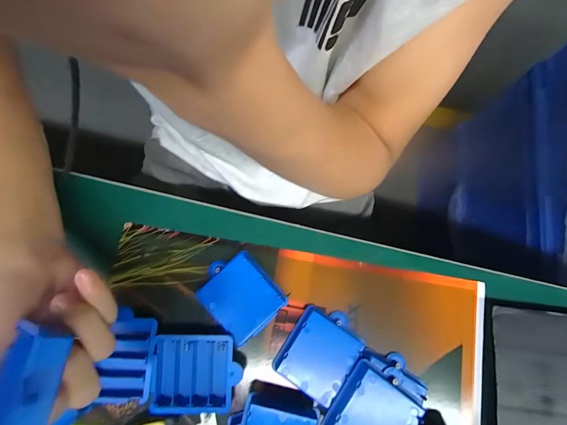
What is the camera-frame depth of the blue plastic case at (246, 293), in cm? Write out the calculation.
Edge pixels: (216, 273), (265, 326)
Physical span across the line of sight ≈ 7.0 cm
Apparent span = √((265 − 216)² + (326 − 273)²) = 72 px
Focal length ≈ 300 px
Depth = focal length × physical span / apparent span = 300 × 7.0 / 72 = 29.2 cm
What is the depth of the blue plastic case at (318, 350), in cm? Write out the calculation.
Edge pixels: (340, 324), (298, 389)
Physical span across the line of sight ≈ 7.3 cm
Apparent span = √((340 − 298)² + (389 − 324)²) = 77 px
Depth = focal length × physical span / apparent span = 300 × 7.3 / 77 = 28.4 cm
